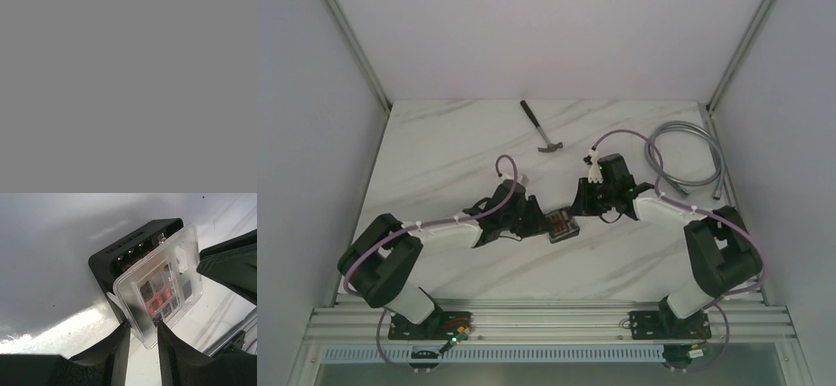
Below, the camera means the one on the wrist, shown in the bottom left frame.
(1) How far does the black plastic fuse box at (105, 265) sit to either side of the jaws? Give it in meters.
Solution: left: 0.020 m
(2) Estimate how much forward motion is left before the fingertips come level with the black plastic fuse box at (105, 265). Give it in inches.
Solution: 0.5 in
